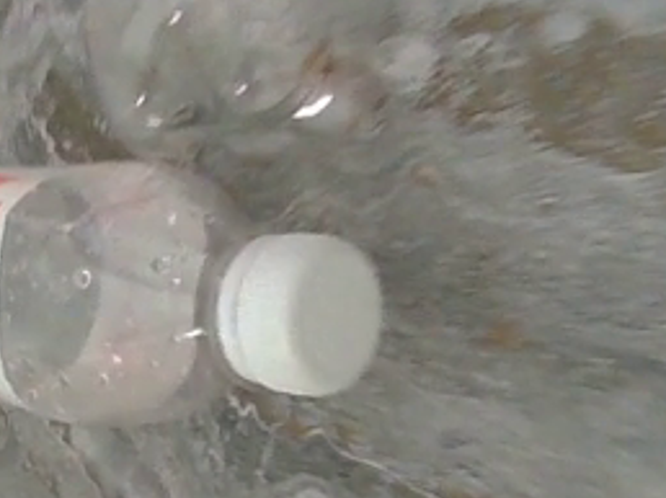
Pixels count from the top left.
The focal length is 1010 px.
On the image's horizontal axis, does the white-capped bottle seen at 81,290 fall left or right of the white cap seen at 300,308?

left

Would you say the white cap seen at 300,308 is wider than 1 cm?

yes

